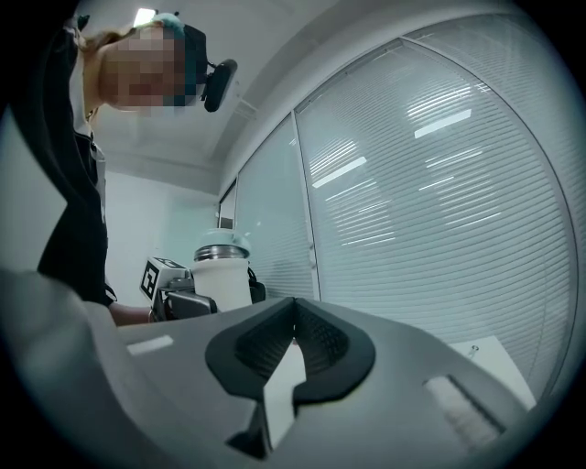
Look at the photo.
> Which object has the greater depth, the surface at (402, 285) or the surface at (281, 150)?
the surface at (281, 150)
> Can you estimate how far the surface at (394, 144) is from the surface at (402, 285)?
21.8 inches
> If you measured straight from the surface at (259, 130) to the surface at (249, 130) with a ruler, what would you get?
18.5 inches
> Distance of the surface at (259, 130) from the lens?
56.4 inches
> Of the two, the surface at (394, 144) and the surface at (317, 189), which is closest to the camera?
the surface at (394, 144)
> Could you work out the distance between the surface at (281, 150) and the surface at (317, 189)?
22.8 inches
